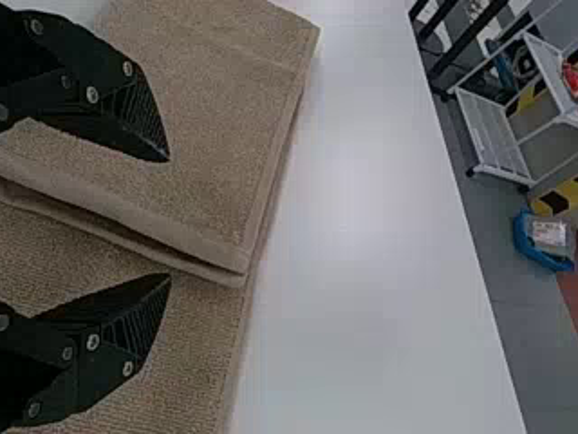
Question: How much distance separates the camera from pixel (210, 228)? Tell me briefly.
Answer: Pixel (210, 228) is at a depth of 257 mm.

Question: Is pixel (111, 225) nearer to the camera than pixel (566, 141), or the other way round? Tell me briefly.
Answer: Comparing pixel (566, 141) and pixel (111, 225), the smaller distance from the camera belongs to pixel (111, 225).

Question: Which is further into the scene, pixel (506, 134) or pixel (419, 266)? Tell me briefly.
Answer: Between pixel (506, 134) and pixel (419, 266), the object deeper in the scene is pixel (506, 134).

